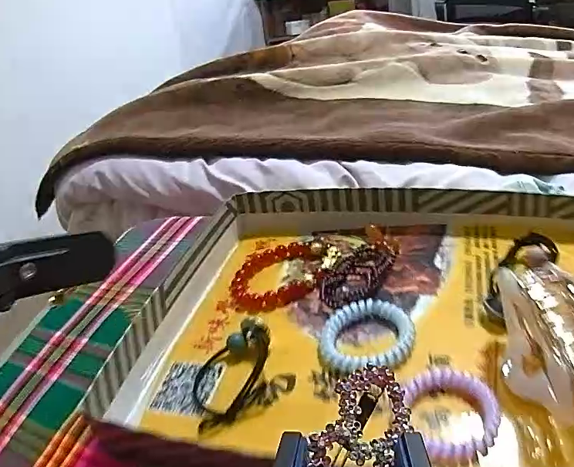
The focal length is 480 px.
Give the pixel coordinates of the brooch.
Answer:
(362,429)

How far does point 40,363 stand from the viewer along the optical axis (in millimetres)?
310

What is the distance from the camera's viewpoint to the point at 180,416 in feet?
0.791

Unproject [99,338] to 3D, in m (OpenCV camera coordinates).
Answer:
(-0.138, 0.070, 0.321)

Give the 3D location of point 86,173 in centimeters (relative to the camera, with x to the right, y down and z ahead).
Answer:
(-32.6, -10.9, 72.6)

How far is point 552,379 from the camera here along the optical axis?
0.168 metres

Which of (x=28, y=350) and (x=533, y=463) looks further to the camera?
(x=28, y=350)

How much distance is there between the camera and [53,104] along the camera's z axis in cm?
140.1

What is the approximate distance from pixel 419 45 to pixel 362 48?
0.166m

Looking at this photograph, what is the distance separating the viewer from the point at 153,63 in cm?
179.8

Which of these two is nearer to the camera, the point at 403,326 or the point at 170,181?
the point at 403,326

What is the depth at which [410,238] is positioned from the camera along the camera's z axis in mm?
344

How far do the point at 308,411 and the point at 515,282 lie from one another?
0.397ft

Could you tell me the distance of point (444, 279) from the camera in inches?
11.59

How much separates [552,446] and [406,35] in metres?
1.201

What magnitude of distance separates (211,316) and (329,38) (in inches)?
36.88

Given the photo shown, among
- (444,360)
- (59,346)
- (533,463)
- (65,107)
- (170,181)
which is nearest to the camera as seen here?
(533,463)

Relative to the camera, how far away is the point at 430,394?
0.217 meters
